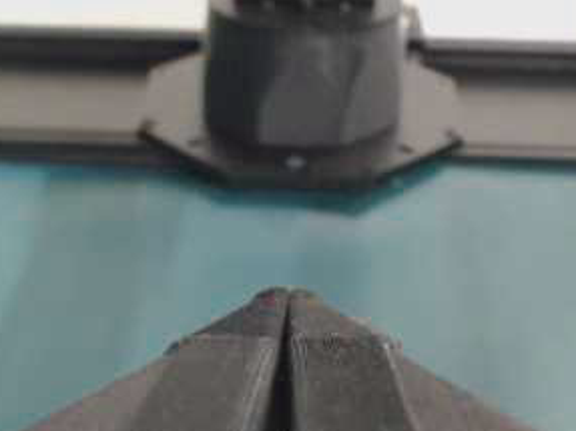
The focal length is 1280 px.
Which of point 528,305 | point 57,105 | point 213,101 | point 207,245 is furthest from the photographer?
point 57,105

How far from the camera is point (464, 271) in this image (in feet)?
2.304

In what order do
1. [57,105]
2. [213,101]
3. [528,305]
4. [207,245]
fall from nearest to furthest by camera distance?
[528,305], [207,245], [213,101], [57,105]

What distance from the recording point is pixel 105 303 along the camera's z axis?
67.4 cm

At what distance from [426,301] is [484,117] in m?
0.244

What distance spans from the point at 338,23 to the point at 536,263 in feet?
0.608

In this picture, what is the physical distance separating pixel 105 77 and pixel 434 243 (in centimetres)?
32.7

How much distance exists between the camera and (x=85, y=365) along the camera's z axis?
62.4cm

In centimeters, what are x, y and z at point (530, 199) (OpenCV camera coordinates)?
(14.8, -1.0, 77.6)

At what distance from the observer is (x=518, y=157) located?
2.687ft

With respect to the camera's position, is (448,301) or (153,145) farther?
(153,145)

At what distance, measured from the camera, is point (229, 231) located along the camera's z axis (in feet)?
2.431

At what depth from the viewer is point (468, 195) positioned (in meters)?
0.782

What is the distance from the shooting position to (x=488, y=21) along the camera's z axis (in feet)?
5.074

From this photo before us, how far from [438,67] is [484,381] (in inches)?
15.82

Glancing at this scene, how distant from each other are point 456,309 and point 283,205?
0.147 m

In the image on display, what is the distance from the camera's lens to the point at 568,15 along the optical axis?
60.94 inches

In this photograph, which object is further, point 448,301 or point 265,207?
point 265,207

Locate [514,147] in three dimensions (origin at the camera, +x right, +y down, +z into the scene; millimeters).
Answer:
(147, -44, 830)

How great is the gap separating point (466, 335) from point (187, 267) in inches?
6.34

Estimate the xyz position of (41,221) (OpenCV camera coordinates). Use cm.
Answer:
(-14.5, 0.4, 75.5)

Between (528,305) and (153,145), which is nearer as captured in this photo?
(528,305)

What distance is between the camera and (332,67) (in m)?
0.768
